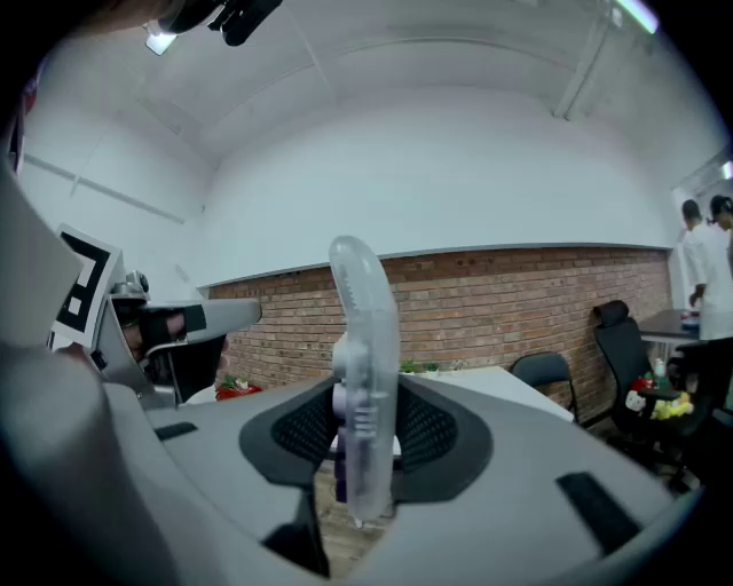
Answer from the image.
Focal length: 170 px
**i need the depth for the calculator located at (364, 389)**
Looks like 0.083 metres.

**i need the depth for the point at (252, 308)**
Looks like 0.147 metres.

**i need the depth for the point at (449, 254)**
Looks like 0.942 metres.

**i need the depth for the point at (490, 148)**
Looks like 0.797 metres.

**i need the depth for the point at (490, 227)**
Looks like 0.772 metres.

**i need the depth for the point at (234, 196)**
Looks like 1.275 metres.

